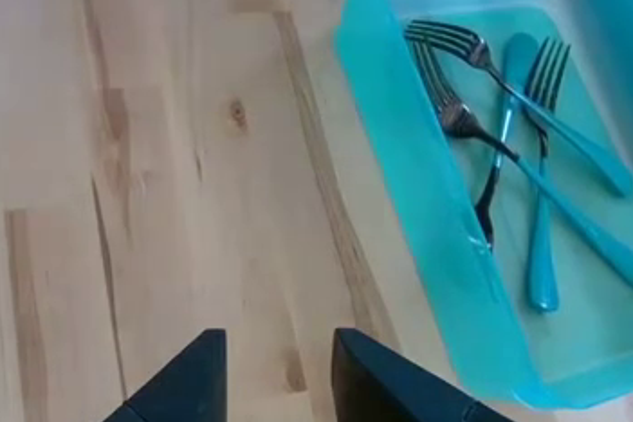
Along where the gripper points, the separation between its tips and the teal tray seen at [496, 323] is 5.3 inches.
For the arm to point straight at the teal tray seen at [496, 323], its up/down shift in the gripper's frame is 2.4 inches down.
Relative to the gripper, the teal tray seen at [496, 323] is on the right.
